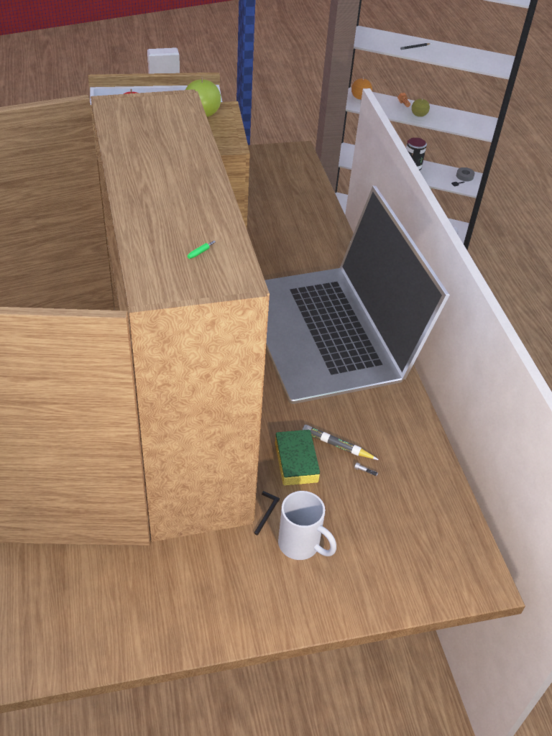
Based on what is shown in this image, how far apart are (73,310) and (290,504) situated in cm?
52.9

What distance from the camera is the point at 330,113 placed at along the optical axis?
2.716 meters

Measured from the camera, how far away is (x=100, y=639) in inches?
48.93

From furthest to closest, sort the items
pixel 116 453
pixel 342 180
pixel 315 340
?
1. pixel 342 180
2. pixel 315 340
3. pixel 116 453

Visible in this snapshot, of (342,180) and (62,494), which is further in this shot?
(342,180)

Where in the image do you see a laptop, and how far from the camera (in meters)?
(354, 313), 1.761 meters

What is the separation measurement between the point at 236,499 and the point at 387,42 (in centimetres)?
208.9

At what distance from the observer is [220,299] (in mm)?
1020

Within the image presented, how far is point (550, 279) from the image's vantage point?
3150 mm

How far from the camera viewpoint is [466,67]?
277.7 centimetres

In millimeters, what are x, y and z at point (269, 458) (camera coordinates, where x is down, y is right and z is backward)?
(164, -12, -1495)

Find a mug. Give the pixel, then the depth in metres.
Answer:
(301,536), 1.304 metres

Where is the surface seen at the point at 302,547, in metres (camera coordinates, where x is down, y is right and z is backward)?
(0.288, 0.042, -1.327)

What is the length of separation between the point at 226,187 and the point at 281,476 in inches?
21.11

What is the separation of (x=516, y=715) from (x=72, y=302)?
1.239m

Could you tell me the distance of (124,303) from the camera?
4.508ft

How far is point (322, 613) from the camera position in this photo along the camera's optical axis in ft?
4.240

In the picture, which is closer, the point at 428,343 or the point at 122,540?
the point at 122,540

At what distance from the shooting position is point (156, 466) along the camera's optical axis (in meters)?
1.222
